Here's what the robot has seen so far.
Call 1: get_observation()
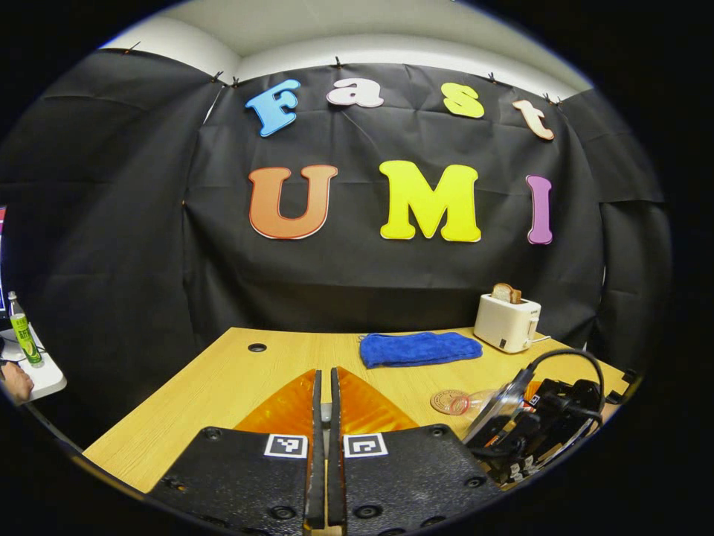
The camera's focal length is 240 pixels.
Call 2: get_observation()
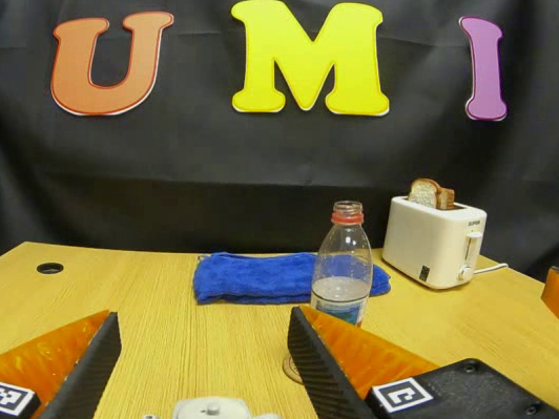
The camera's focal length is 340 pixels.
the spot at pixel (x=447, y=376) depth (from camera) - 0.08 m
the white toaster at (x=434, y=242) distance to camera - 0.55 m
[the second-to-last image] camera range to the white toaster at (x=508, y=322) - 0.55 m
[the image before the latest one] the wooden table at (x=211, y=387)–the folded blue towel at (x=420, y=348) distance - 0.50 m
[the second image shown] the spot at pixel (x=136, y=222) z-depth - 0.67 m
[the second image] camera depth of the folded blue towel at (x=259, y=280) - 0.53 m
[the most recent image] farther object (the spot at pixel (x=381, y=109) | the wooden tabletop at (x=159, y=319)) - The spot at pixel (x=381, y=109)
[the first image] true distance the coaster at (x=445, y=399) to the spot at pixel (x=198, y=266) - 0.85 m
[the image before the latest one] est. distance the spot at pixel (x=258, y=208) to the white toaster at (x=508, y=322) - 0.85 m
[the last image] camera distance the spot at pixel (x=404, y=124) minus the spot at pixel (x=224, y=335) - 0.26 m
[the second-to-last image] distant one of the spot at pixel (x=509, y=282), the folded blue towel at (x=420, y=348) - The spot at pixel (x=509, y=282)
